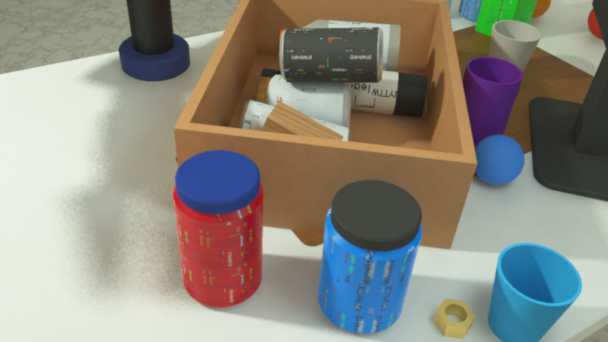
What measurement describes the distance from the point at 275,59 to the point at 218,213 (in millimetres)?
511

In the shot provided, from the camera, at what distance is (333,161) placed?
1.889 ft

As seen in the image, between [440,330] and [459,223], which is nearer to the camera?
[440,330]

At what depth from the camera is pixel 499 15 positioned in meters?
1.026

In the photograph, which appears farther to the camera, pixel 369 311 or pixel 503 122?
pixel 503 122

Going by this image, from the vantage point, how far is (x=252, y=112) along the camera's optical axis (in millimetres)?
681

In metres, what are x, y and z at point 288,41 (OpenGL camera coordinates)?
(-0.018, 0.154, -0.687)

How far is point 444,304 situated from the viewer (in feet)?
1.817

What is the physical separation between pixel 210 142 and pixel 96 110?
0.302 meters

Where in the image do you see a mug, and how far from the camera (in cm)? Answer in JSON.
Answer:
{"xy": [490, 95], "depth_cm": 71.1}

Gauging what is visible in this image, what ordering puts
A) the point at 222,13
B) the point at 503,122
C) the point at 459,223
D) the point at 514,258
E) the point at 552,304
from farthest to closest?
1. the point at 222,13
2. the point at 503,122
3. the point at 459,223
4. the point at 514,258
5. the point at 552,304

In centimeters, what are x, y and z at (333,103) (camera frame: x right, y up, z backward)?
(3.7, 8.4, -71.8)

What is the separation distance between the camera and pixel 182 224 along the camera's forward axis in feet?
1.629

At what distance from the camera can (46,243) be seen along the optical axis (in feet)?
1.995

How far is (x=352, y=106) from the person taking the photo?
2.654 feet

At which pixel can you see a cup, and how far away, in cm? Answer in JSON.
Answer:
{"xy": [535, 282], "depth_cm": 55.5}

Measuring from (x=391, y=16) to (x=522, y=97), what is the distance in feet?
0.782

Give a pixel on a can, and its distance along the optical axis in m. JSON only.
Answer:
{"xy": [332, 55], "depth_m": 0.678}

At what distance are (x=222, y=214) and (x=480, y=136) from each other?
1.341ft

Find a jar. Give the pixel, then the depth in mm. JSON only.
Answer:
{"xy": [368, 255], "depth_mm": 473}

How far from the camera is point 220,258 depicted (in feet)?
1.663
